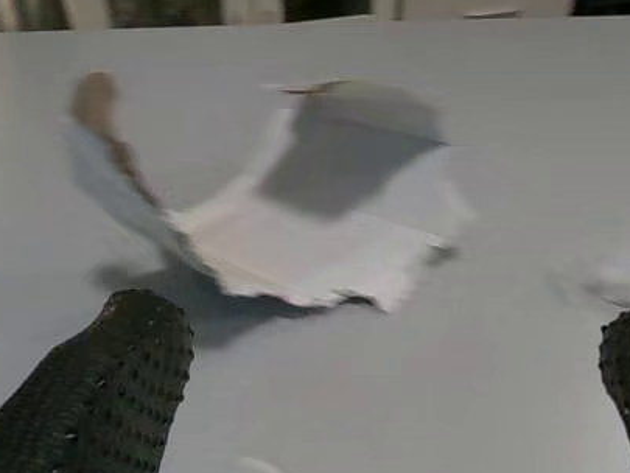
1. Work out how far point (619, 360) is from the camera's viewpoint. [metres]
approx. 0.096 m
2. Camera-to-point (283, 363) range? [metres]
approx. 0.222 m
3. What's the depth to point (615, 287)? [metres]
approx. 0.249 m
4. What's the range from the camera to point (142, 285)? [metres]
approx. 0.262 m
